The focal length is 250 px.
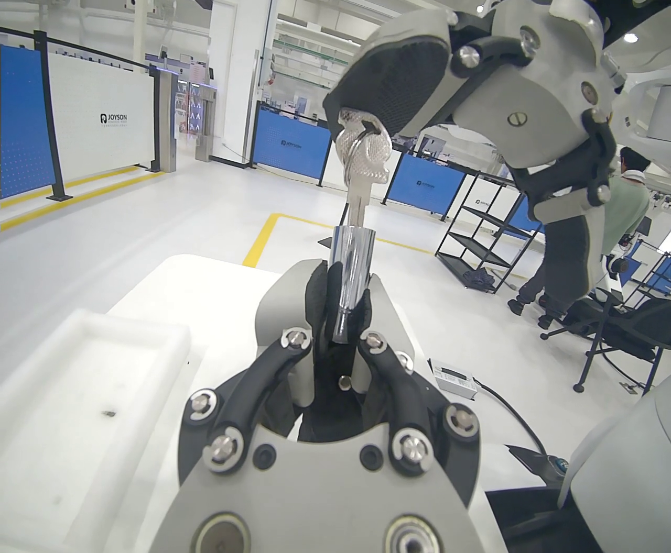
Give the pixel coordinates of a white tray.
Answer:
[131,322]

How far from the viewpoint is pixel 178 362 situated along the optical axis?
346mm

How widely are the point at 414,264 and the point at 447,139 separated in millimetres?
4203

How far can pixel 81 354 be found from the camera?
315mm

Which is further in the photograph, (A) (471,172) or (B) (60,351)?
(A) (471,172)

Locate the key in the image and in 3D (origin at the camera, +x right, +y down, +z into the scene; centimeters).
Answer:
[361, 157], at (1.8, -5.4, 10.8)

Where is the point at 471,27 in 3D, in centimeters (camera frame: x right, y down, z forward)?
(5.9, -10.1, 9.0)

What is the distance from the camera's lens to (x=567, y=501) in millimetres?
505

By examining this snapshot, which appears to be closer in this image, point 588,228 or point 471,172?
point 588,228

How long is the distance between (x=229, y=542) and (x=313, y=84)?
623.4 centimetres

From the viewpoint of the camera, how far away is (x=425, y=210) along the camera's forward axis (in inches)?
214.96

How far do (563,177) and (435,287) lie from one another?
2.529 meters

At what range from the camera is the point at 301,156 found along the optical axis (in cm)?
482.4

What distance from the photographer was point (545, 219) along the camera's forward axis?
0.411 ft

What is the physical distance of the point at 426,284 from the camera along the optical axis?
2471 mm

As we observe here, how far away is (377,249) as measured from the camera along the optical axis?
292.8 cm

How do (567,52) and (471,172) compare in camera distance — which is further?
(471,172)

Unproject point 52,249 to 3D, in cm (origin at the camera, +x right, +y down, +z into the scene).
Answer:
(-165.8, -19.8, 143.2)

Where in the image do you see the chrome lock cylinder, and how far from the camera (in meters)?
(351, 273), 0.108 meters

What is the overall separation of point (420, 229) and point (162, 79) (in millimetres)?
4174
